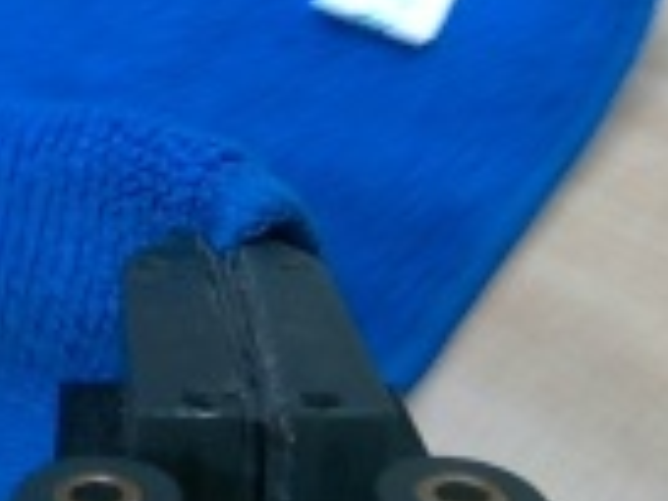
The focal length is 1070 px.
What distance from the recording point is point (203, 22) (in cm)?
19.0

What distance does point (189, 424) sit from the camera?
0.258ft

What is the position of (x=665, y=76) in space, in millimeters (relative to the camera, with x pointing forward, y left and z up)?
(187, -52, 28)

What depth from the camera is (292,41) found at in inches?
7.38

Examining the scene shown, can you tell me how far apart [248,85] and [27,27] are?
0.04m

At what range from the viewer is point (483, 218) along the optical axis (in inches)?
6.69

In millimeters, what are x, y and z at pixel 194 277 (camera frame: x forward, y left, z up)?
(100, 13, -3)

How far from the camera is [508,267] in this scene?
168 mm

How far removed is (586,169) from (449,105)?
2.3 centimetres

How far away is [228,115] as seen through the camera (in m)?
0.18

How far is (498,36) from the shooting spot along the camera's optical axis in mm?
188

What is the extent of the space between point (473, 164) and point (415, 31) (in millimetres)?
29

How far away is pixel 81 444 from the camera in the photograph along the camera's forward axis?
0.09m

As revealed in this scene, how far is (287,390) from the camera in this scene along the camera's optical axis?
3.20 inches

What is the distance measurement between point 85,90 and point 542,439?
0.304ft

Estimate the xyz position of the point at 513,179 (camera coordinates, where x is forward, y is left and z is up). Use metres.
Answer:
(0.174, -0.027, 0.011)

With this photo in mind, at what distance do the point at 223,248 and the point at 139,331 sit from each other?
2.4 centimetres

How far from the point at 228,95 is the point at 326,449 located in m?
0.11
